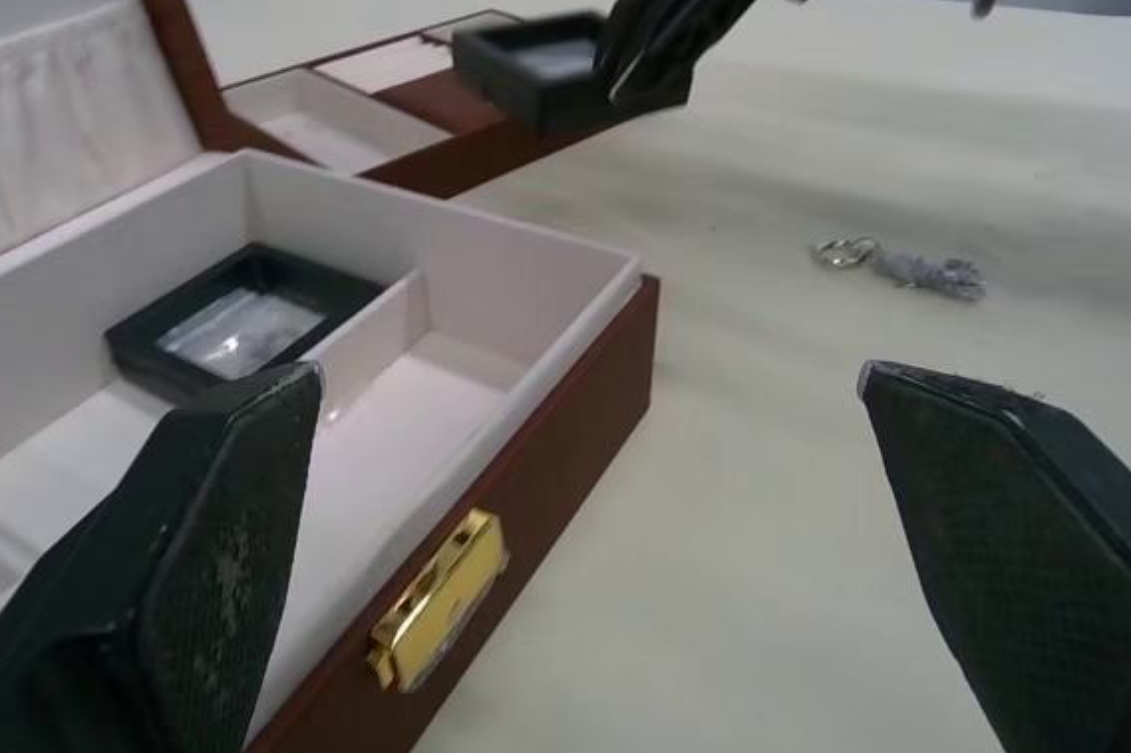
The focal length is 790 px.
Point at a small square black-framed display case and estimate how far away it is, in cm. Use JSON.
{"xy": [267, 302], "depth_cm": 30.0}
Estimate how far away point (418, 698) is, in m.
0.166
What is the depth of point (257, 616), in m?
0.077
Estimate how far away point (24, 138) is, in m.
0.256
